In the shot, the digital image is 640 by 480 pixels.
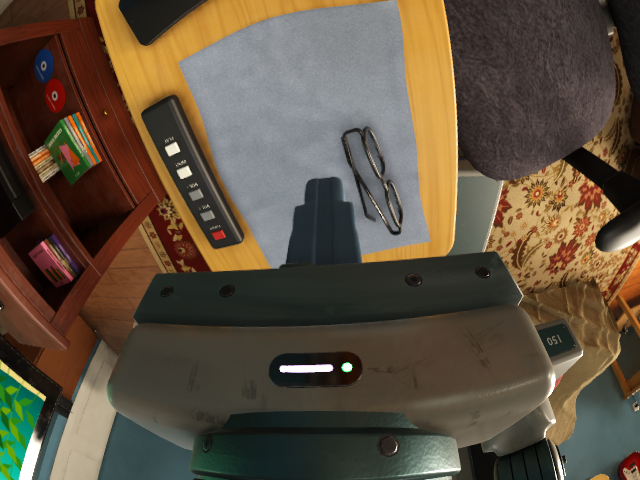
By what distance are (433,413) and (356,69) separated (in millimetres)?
277

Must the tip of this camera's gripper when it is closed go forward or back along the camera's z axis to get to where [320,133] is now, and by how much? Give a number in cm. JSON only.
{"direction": "forward", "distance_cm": 11.9}

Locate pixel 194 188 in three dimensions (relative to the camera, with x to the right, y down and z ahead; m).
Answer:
(-0.143, -0.059, 0.297)

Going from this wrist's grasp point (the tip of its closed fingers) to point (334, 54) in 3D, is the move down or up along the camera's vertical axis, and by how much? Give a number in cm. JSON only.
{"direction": "up", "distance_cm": 14.9}

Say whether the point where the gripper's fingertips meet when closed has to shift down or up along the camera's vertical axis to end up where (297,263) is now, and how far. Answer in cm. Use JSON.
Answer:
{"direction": "down", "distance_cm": 3.5}

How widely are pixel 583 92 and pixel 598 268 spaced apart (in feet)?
5.990

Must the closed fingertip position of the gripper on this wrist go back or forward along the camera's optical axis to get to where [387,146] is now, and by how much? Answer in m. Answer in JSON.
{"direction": "forward", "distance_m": 0.126}

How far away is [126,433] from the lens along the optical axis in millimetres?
1653

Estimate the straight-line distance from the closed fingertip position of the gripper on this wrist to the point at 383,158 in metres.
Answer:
0.155

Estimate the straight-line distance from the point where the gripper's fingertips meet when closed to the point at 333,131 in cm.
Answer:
14.5

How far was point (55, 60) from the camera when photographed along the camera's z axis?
0.476m

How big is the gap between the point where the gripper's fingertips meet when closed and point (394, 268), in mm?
95

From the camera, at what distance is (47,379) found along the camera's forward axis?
48.6 cm

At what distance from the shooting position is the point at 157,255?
123.9cm

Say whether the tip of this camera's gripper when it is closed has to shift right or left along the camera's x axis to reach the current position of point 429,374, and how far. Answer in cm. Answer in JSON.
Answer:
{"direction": "right", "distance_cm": 1.9}

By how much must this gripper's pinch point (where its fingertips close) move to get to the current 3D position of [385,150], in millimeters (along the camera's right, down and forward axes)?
(68, -70, 129)

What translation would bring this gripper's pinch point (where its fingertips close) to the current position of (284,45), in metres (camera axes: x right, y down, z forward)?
(-0.037, -0.157, 0.062)

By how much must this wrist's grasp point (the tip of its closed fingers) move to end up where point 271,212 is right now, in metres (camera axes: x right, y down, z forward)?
(-0.062, -0.006, 0.179)

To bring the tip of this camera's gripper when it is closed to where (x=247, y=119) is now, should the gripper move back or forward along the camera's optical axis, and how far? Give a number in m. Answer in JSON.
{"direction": "forward", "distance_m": 0.108}

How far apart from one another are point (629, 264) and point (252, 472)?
9.264 feet
